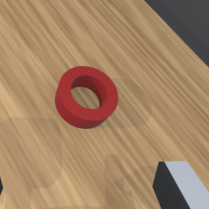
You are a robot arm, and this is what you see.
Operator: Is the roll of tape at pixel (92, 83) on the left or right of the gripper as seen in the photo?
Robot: right
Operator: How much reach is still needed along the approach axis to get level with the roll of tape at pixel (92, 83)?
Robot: 10 centimeters
